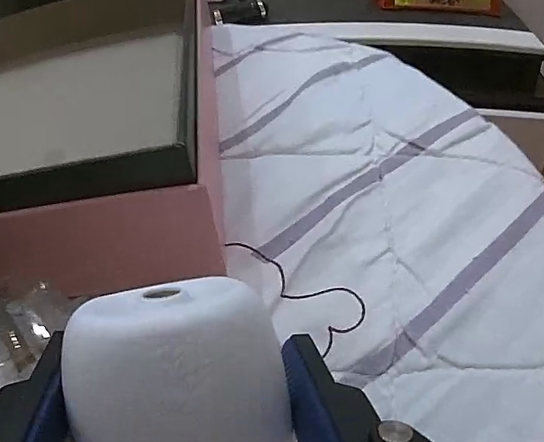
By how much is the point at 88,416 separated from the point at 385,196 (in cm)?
13.9

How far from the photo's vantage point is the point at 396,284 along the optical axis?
6.24 inches

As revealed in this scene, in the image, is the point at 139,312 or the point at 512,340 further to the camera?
the point at 512,340

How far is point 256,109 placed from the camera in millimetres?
232

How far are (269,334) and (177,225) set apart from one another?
0.058m

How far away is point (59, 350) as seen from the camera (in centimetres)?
9.7

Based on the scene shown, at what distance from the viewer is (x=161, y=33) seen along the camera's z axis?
1.001 feet

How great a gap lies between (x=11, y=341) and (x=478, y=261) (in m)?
0.173

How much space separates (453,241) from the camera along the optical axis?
168 mm

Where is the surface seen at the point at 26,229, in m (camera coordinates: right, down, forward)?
(-0.078, 0.002, 0.136)

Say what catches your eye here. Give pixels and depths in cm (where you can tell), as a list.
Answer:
- white humidifier (180, 376): 8.8 cm
- thin black cable (310, 293)
- striped bedcover (455, 238): 16.9 cm

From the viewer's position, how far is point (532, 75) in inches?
38.34

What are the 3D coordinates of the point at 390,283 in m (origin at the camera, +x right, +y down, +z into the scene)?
(0.041, 0.021, 0.159)

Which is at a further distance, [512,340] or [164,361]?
[512,340]

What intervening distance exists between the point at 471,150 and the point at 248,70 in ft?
0.433

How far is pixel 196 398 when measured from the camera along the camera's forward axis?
3.52 inches

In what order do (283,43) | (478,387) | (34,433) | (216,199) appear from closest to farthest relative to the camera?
(34,433)
(478,387)
(216,199)
(283,43)

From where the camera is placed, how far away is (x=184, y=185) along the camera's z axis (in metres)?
0.133
